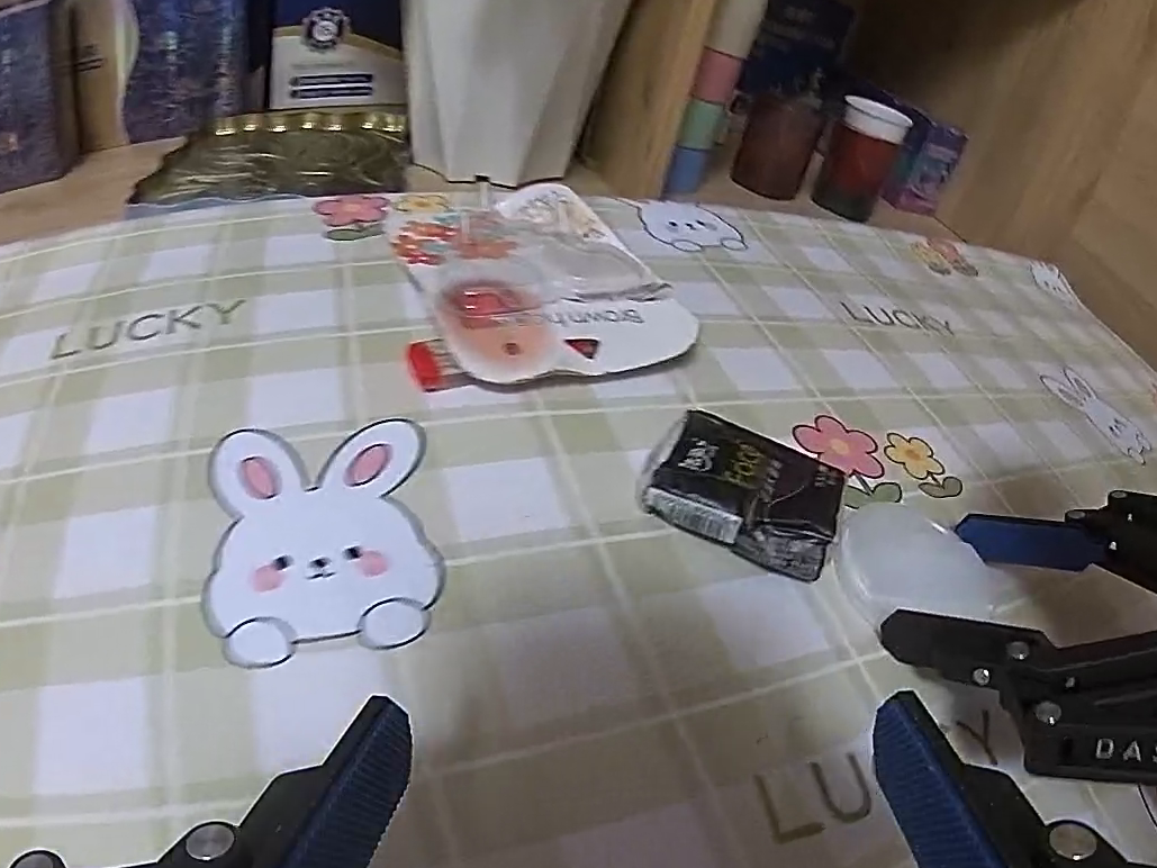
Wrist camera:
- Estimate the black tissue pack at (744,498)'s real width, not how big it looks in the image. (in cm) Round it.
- approximately 7 centimetres
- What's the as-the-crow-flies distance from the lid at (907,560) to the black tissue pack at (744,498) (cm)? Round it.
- approximately 7 centimetres
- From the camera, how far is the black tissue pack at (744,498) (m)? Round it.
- approximately 0.22 metres
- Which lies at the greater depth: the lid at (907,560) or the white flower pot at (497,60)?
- the white flower pot
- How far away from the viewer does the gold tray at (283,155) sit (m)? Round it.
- approximately 0.44 metres
